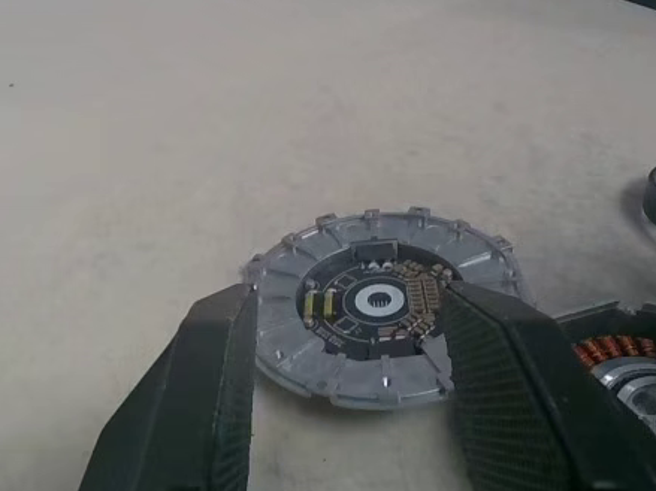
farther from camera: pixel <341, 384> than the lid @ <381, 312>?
Nope.
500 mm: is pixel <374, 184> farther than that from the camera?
Nope.
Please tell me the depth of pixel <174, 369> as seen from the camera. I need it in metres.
Its depth is about 0.073 m.
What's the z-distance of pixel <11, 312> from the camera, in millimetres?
The camera is 166 mm from pixel <11, 312>.
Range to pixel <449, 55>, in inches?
Estimated at 14.7 in.
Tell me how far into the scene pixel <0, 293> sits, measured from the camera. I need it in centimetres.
It's 17.2 cm away.
